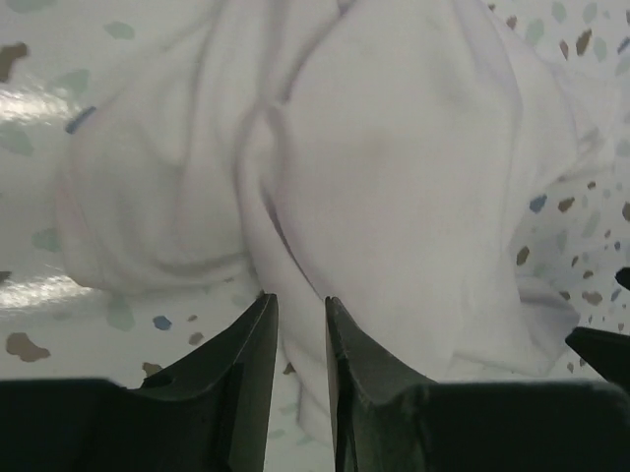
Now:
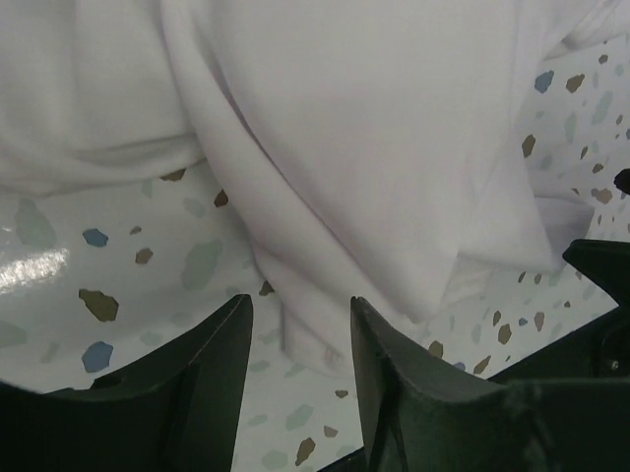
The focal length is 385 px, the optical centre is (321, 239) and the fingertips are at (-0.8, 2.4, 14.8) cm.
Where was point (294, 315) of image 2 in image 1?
[309, 392]
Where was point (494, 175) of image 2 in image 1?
[486, 292]
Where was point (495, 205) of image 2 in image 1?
[487, 315]
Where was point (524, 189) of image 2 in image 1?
[513, 301]
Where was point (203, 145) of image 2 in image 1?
[253, 258]
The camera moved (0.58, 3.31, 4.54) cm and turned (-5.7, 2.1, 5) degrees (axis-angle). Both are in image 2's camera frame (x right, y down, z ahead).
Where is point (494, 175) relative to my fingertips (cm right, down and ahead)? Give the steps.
Same point in image 1: (486, 292)
Lens distortion: small
With the camera's turn undone = (486, 292) rotated by (5.7, -2.1, -5) degrees = (471, 239)
Shift in y = 239 - 175 = 64 px
Pixels from centre = 239 - 239 = 0 px
Depth = (focal length * move down - pixels from centre * move ahead) / shift = (385 * 3.31 - 0 * 4.54) / 64 = (1274.35 - 0) / 64 = 1274.35 / 64 = 19.9 cm
Right of the camera = (x - centre x) * depth / focal length = (494 - 321) * 19.9 / 385 = 8.9 cm
Down from the camera = (y - centre y) * depth / focal length = (175 - 239) * 19.9 / 385 = -3.3 cm
Offset = (right, down, depth) - fingertips = (8.9, -3.3, 19.9) - (-0.8, 2.4, 14.8) = (9.7, -5.7, 5.1) cm
Between the fingers? no
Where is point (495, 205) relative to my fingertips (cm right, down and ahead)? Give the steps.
Same point in image 1: (487, 315)
Lens distortion: small
With the camera's turn undone = (487, 315) rotated by (5.7, -2.1, -5) degrees = (473, 261)
Shift in y = 261 - 205 = 56 px
Pixels from centre = 261 - 239 = 22 px
Depth = (focal length * move down - pixels from centre * move ahead) / shift = (385 * 3.31 - 22 * 4.54) / 56 = (1274.35 - 99.88) / 56 = 1174.47 / 56 = 21.0 cm
Right of the camera = (x - centre x) * depth / focal length = (495 - 321) * 21.0 / 385 = 9.5 cm
Down from the camera = (y - centre y) * depth / focal length = (205 - 239) * 21.0 / 385 = -1.9 cm
Offset = (right, down, depth) - fingertips = (9.5, -1.9, 21.0) - (-0.8, 2.4, 14.8) = (10.3, -4.3, 6.2) cm
Between the fingers? no
